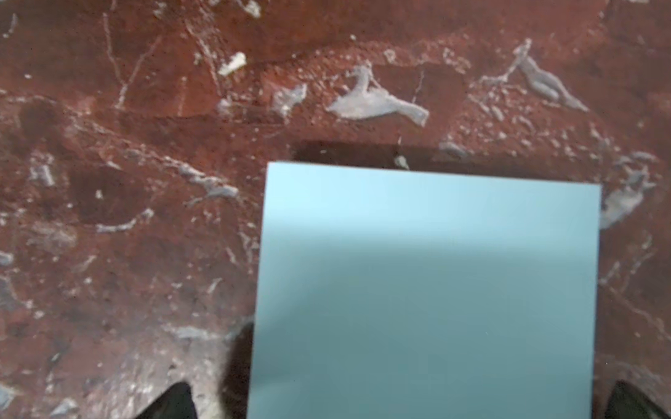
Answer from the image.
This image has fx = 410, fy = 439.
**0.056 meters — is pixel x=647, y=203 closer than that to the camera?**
No

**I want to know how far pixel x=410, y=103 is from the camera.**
0.106 meters

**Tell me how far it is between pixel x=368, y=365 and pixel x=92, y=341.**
0.075 meters

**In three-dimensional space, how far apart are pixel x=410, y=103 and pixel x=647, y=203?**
0.065 meters

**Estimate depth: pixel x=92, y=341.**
0.123 meters

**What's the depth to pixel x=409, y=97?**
0.106 meters

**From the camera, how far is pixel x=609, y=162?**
0.096 meters

